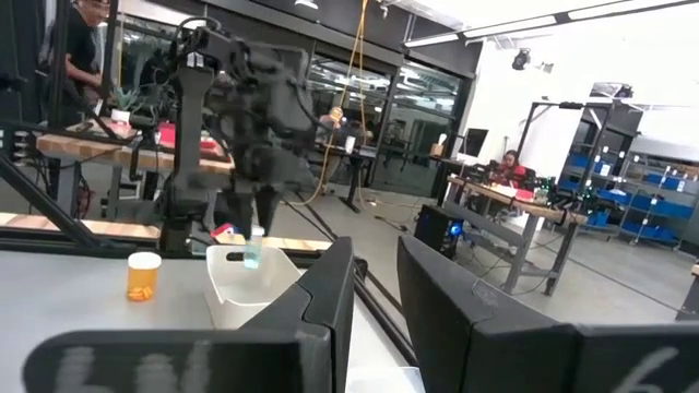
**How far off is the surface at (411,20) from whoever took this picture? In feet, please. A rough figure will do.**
Approx. 13 feet.

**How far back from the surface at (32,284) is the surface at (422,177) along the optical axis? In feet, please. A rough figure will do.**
Approx. 13 feet.

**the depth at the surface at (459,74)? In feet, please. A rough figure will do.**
Approx. 14 feet.

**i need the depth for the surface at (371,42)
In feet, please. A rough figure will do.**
Approx. 13 feet.

